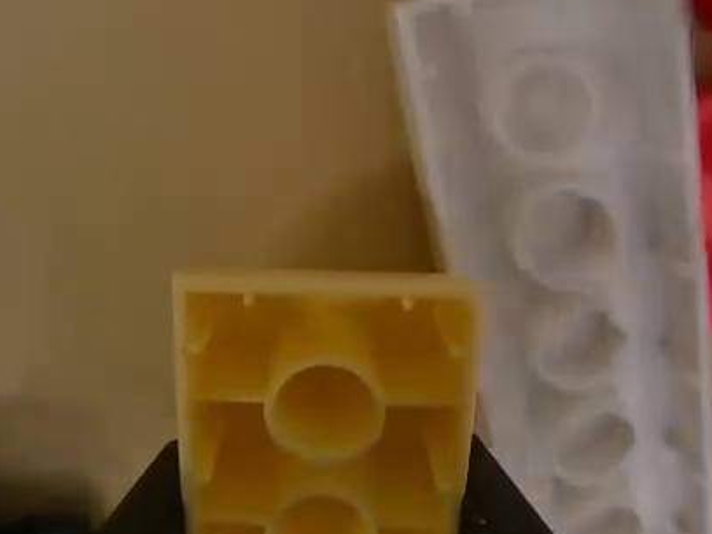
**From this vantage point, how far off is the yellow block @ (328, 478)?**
Approximately 7.3 centimeters.

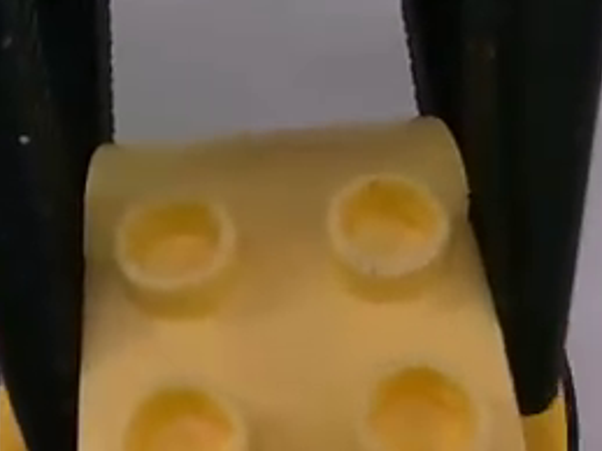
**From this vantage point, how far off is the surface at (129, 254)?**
Approximately 7.6 centimeters.

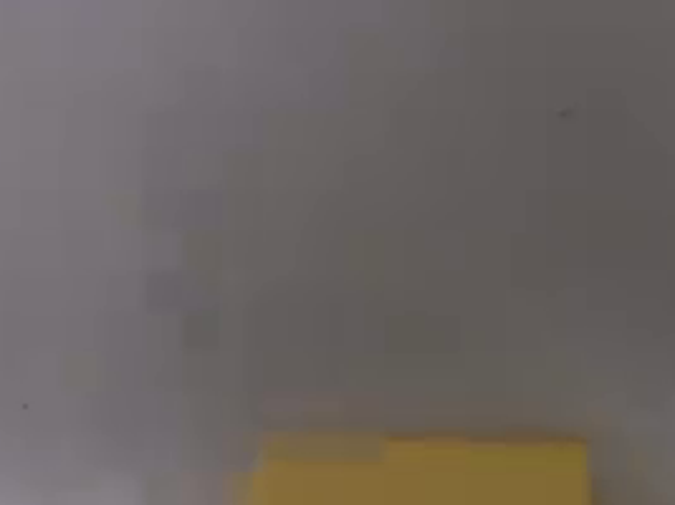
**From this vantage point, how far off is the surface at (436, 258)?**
Approximately 8.1 centimeters.

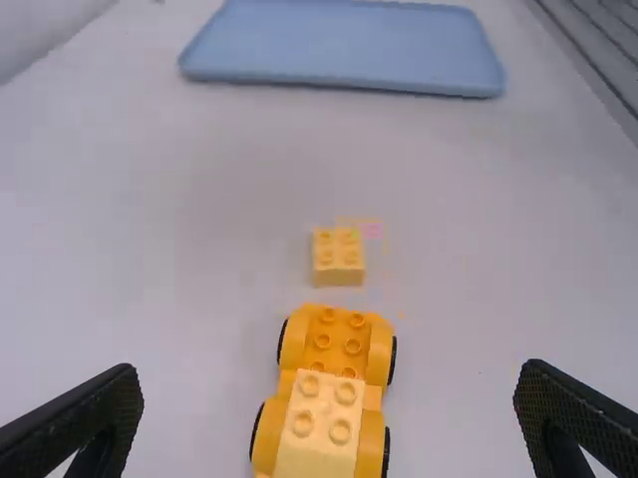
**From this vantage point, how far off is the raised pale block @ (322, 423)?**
Approximately 16.3 centimeters.

